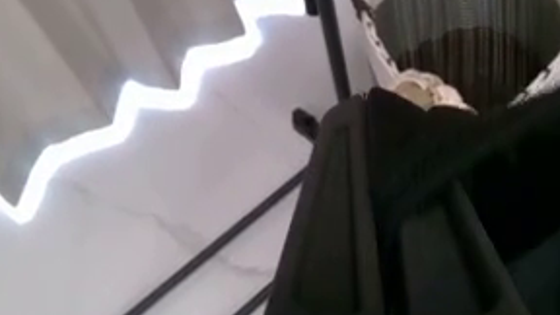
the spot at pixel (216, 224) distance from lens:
126 cm
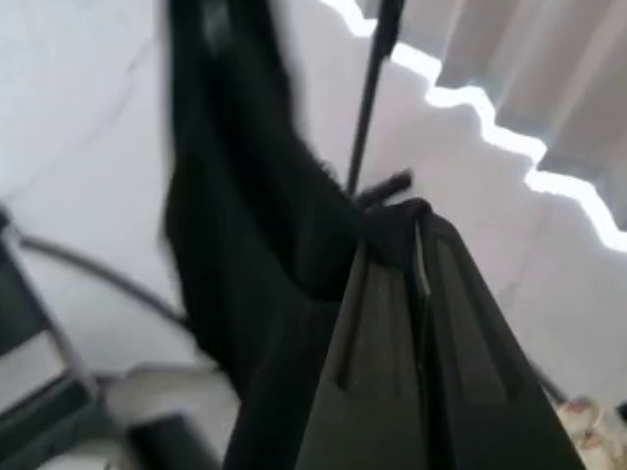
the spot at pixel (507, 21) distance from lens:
135 cm
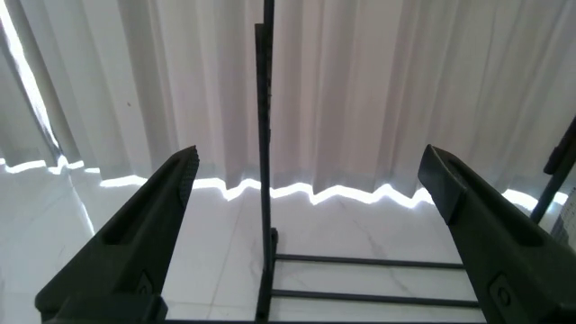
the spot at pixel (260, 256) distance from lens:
101 cm
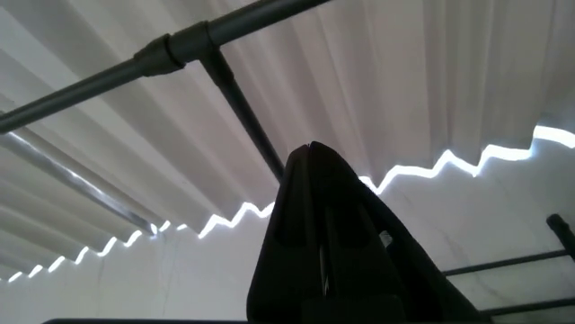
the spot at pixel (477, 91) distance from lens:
100 cm
